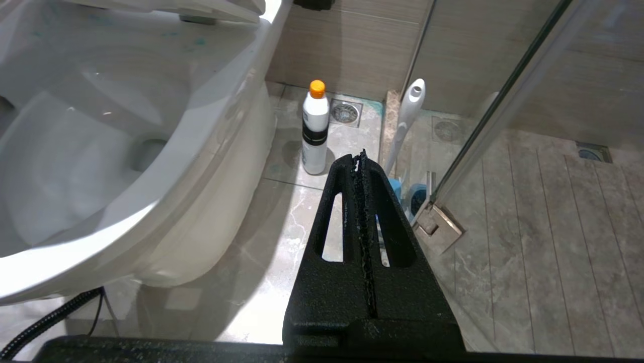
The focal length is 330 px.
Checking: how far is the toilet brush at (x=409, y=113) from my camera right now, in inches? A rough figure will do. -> 18 in.
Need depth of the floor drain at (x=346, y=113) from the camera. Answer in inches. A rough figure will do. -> Roughly 38 in from the viewpoint.
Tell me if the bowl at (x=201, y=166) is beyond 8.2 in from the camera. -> Yes.
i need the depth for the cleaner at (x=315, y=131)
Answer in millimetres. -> It's roughly 712 mm from the lens.
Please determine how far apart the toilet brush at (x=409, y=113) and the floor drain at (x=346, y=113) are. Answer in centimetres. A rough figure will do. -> The distance is about 52 cm.
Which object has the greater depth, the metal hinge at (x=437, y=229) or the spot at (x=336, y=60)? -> The spot at (x=336, y=60) is the farther one.
